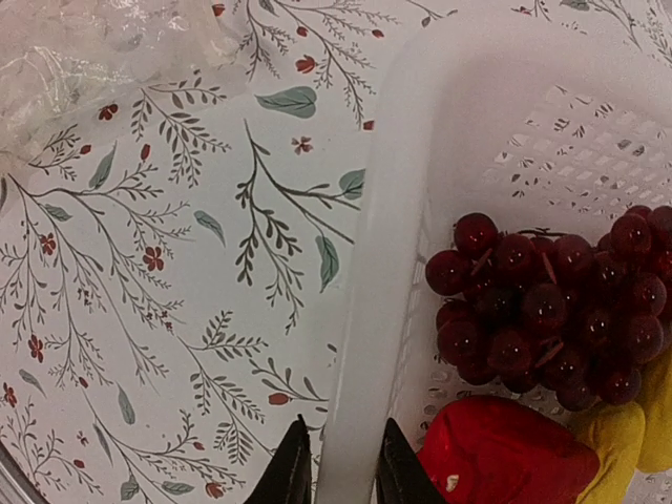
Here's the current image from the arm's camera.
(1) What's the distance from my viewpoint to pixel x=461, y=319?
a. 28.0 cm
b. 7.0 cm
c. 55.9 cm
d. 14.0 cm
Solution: d. 14.0 cm
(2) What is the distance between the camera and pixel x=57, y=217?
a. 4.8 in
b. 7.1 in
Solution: b. 7.1 in
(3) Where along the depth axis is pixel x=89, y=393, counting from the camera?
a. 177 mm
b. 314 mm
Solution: a. 177 mm
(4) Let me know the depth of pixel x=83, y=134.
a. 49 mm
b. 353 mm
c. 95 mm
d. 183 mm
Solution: d. 183 mm
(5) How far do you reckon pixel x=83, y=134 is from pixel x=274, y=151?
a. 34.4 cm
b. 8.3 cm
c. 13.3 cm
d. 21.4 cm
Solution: c. 13.3 cm
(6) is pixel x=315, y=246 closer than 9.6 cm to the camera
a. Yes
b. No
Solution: b. No
